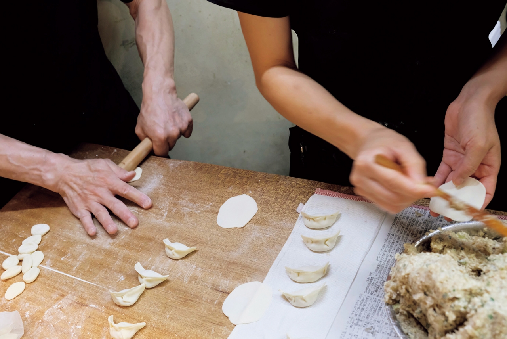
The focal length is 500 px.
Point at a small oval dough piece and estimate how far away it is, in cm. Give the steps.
Pixel: (462, 194)
Opposite edges: (431, 210), (485, 188)
Span in the image = √((485 − 431)² + (210 − 188)²) = 58 px
True span ≈ 8.1 cm
Distance = focal length × true span / span in the image = 500 × 8.1 / 58 = 69.8 cm
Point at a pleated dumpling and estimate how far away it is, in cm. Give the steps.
Pixel: (303, 295)
Opposite edges: (287, 299), (325, 285)
Span in the image = √((325 − 287)² + (299 − 285)²) = 40 px
True span ≈ 6.0 cm
Distance = focal length × true span / span in the image = 500 × 6.0 / 40 = 75.0 cm
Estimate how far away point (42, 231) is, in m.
0.93
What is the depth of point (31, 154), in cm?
97.2
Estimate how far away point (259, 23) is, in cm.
77.0
